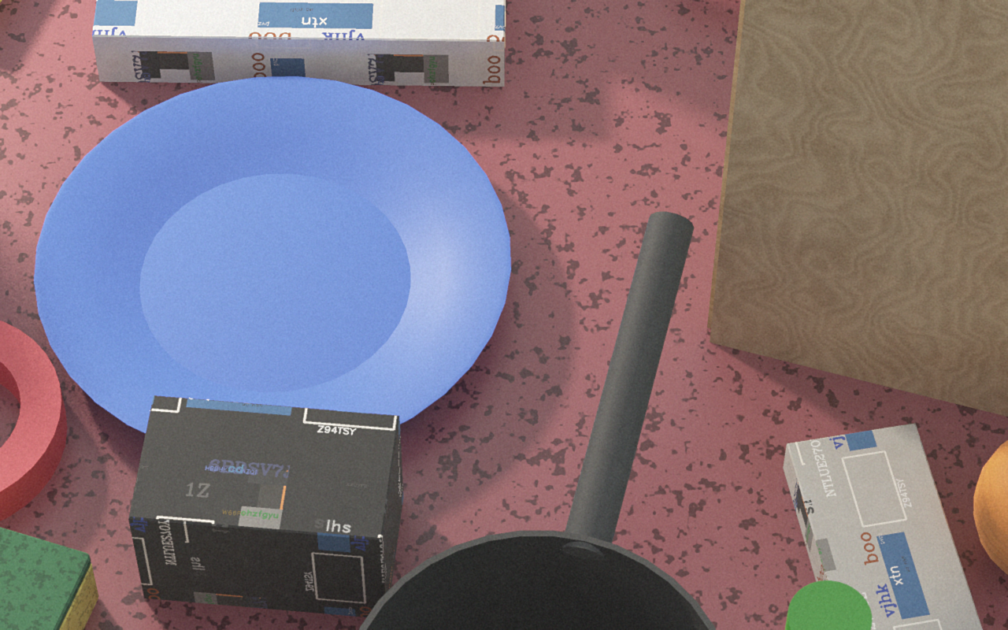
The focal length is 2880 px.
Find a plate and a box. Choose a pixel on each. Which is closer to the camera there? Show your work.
Plate: pixel (273, 253), depth: about 148.6 cm
Box: pixel (267, 505), depth: about 131.6 cm
Comparison: 131.6 < 148.6
Closer: box
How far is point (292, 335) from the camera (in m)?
1.457
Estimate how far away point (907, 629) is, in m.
1.337
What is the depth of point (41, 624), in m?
1.320
